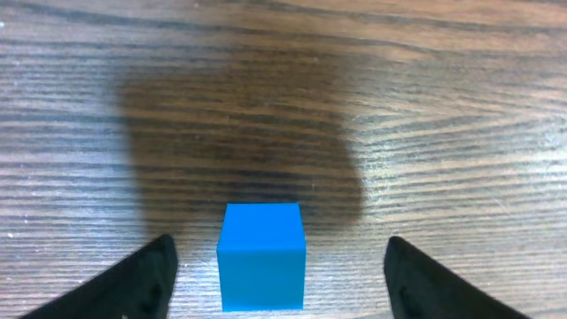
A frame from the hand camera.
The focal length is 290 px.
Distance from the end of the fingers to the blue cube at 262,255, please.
1.8 centimetres
